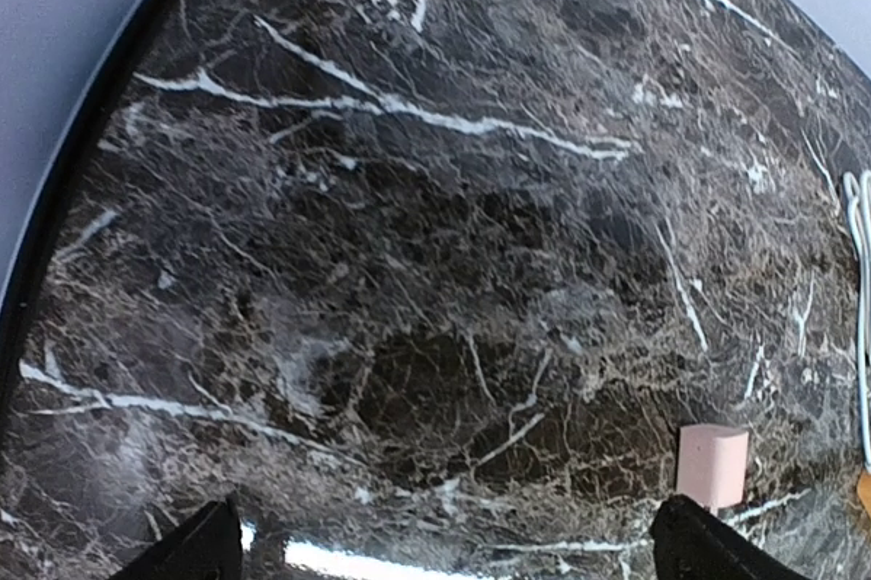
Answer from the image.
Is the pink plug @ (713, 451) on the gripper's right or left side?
The pink plug @ (713, 451) lies to the gripper's right.
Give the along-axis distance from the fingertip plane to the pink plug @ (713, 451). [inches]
Looking down the gripper's axis, the fingertips are behind the pink plug @ (713, 451) by 4.5 inches.
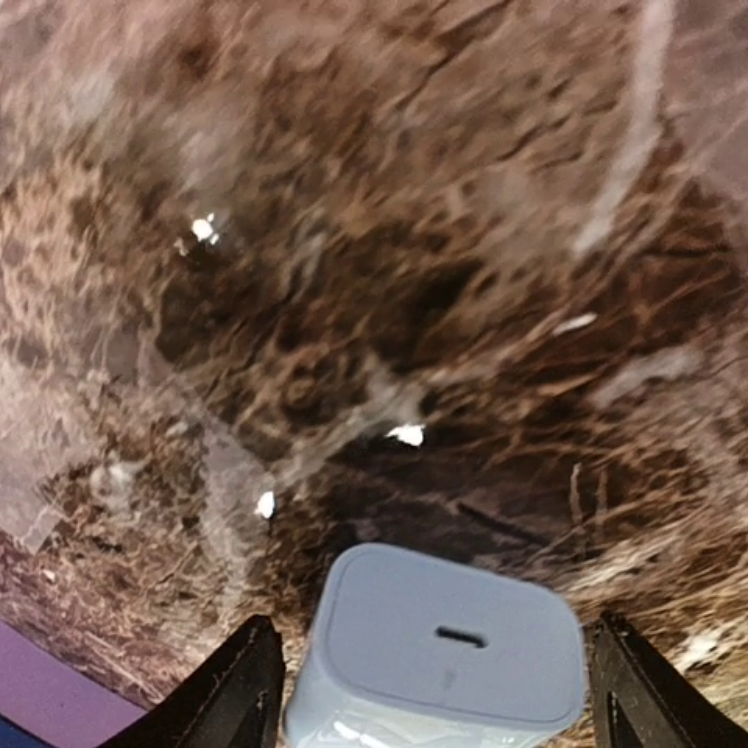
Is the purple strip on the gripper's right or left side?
The purple strip lies to the gripper's left.
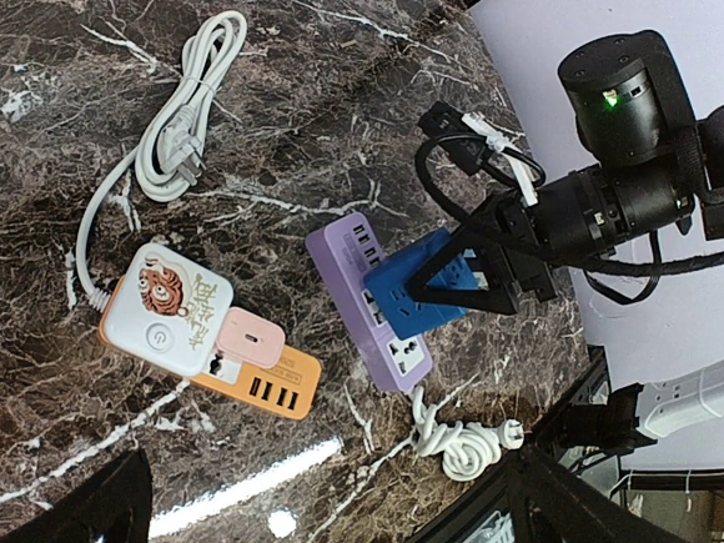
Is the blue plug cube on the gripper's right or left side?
The blue plug cube lies to the gripper's right.
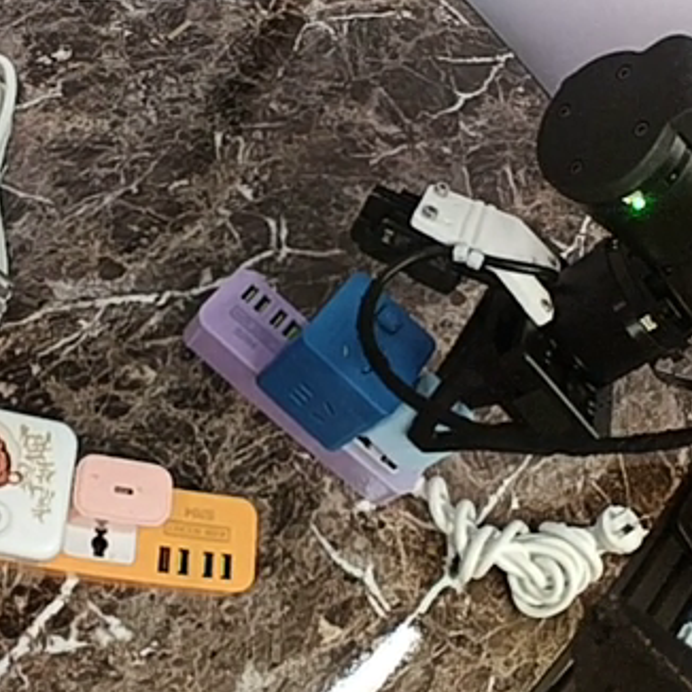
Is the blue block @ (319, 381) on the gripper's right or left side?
The blue block @ (319, 381) lies to the gripper's right.
